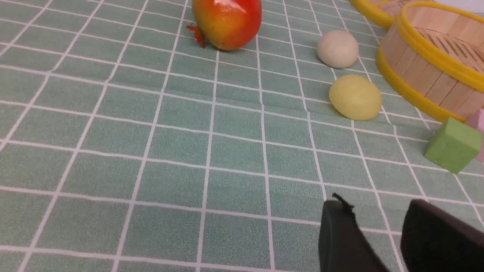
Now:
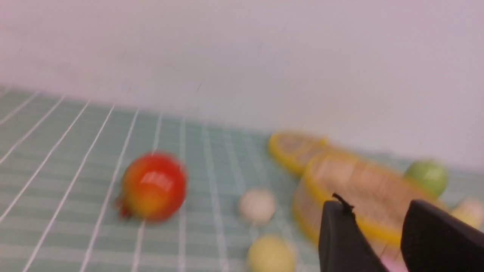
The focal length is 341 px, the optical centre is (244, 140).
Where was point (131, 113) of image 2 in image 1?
out of view
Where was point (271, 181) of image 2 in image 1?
[354, 27]
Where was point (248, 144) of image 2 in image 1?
out of view
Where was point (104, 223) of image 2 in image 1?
[180, 47]
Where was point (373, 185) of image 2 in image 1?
[479, 38]
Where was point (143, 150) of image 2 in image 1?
out of view
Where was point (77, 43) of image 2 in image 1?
out of view
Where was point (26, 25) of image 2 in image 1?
out of view
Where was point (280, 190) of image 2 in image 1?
[363, 38]
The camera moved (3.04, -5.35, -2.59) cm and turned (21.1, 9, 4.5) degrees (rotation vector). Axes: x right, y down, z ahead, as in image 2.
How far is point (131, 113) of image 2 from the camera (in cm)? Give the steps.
Match in image 1: out of view, so can't triangulate
Estimated depth: about 77.2 cm
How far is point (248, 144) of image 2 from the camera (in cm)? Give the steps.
Match in image 1: out of view, so can't triangulate
Estimated depth: about 80.1 cm
